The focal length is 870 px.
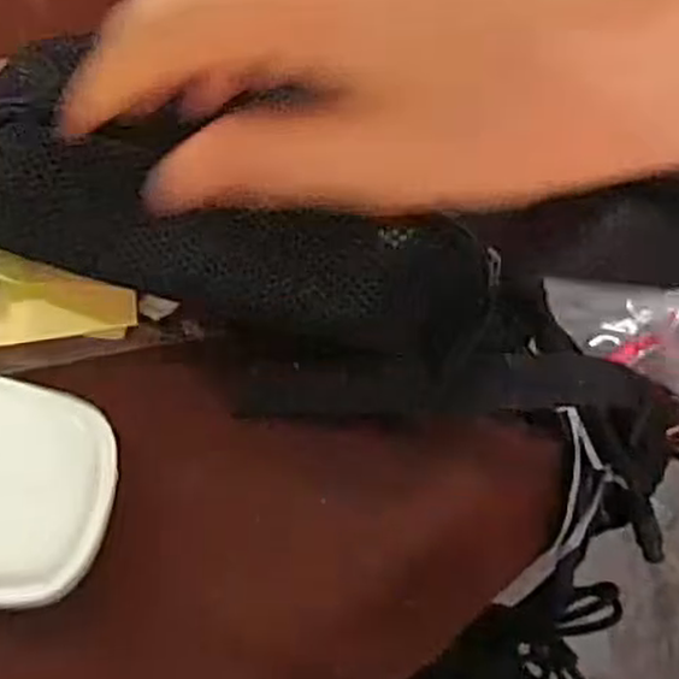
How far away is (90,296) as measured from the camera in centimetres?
38.0

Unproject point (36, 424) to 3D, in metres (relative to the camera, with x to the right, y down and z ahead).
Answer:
(-0.124, 0.035, 0.345)

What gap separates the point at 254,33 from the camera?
168 millimetres

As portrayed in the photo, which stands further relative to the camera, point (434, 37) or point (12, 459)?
point (12, 459)

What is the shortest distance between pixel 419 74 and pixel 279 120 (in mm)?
39

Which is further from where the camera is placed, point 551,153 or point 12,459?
point 12,459

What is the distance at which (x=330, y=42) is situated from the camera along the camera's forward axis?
0.540 feet

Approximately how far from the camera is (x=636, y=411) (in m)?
0.395

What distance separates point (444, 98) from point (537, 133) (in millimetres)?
18

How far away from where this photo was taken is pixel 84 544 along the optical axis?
329 millimetres

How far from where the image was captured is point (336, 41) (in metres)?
0.164

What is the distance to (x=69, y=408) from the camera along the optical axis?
35.1cm

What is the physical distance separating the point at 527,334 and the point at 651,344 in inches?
2.12

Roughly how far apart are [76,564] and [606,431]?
0.231 m

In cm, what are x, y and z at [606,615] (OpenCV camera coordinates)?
(13.5, 14.2, 47.4)

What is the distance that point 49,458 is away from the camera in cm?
33.7

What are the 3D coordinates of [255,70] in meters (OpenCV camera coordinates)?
(-0.017, -0.054, 0.171)

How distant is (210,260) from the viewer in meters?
0.381

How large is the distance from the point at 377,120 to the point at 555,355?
24.3 centimetres

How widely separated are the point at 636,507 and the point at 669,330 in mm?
80
